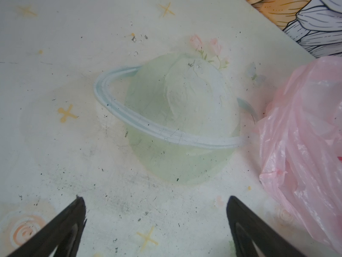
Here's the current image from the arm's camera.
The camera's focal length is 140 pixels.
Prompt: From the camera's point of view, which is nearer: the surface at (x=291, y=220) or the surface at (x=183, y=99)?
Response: The surface at (x=183, y=99).

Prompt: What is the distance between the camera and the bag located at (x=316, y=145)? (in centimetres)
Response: 21.3 cm.

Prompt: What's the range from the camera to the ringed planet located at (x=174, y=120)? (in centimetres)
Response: 22.4 cm.

